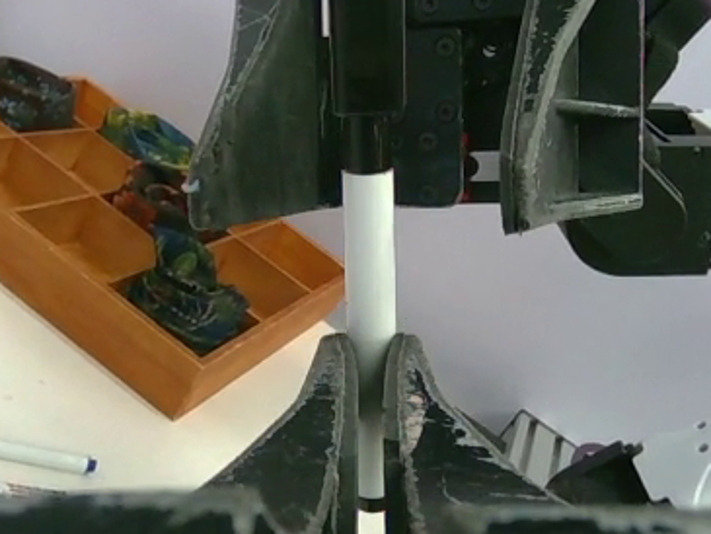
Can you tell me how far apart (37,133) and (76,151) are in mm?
48

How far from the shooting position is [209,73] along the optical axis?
2.497 ft

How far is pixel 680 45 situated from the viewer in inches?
11.12

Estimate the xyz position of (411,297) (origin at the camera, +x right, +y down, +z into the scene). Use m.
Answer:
(0.057, 0.030, 0.755)

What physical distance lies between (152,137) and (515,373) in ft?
1.353

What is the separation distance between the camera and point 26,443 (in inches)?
16.88

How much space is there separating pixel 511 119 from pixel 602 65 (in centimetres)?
5.9

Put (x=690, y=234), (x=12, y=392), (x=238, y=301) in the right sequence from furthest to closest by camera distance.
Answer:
(x=238, y=301) > (x=12, y=392) > (x=690, y=234)

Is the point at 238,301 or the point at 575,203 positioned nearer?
the point at 575,203

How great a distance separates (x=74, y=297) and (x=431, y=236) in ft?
1.139

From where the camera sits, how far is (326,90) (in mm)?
212

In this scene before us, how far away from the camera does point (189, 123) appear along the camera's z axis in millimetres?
783

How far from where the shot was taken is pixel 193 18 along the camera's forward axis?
0.750m

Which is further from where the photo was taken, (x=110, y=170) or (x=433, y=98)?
(x=110, y=170)

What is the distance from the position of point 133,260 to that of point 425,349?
0.318 m

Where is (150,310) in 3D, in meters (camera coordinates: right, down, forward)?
(-0.134, 0.029, 0.508)

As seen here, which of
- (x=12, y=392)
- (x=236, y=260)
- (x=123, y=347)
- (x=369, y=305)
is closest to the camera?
(x=369, y=305)

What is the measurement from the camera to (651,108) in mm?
327

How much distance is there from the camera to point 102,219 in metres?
0.584

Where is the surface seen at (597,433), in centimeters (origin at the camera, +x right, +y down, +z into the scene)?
(23.8, 16.4, 73.9)

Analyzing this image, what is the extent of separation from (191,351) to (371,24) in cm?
41.2

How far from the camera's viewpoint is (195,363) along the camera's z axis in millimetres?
483

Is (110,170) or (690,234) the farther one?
(110,170)
